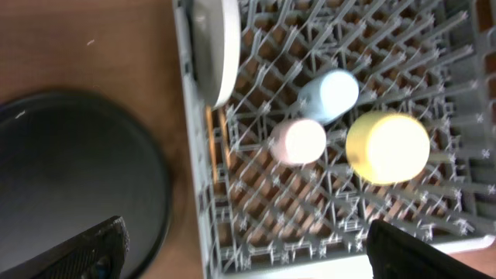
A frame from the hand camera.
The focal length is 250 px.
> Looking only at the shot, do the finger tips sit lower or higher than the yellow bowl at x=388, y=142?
lower
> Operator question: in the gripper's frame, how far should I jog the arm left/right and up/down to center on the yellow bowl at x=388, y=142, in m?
0.205 right, then 0.085 down
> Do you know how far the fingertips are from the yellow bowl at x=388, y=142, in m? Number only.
0.339
